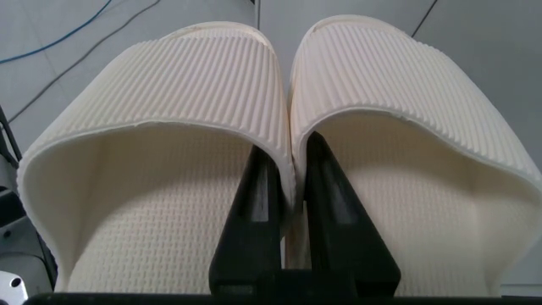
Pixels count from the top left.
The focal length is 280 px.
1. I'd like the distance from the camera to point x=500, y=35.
0.224 meters.
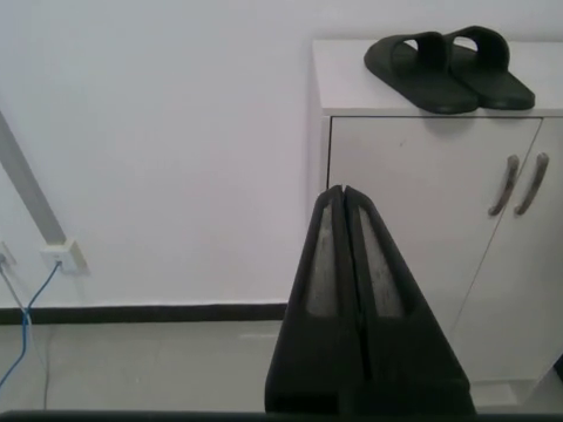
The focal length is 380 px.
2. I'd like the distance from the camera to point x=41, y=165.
0.838 meters.
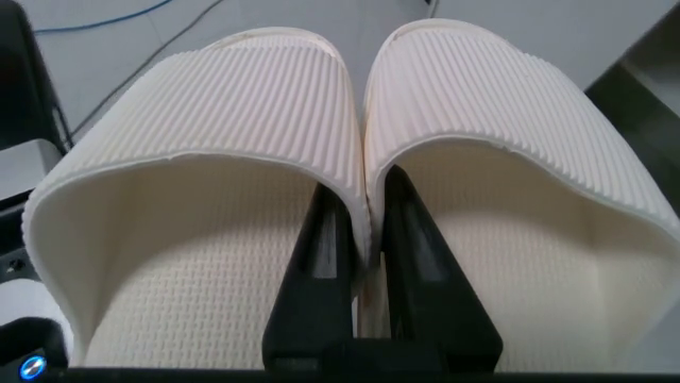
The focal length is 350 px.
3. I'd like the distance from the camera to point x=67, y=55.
0.887 meters.
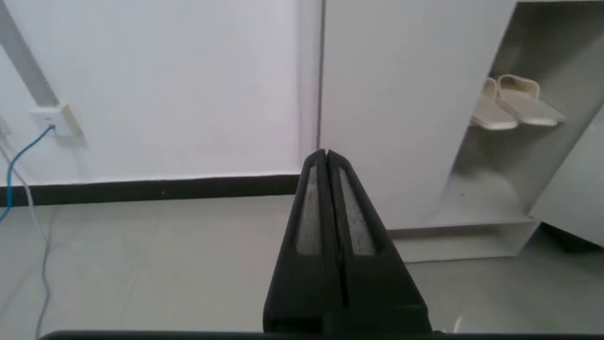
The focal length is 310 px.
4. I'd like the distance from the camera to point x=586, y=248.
0.838 meters.
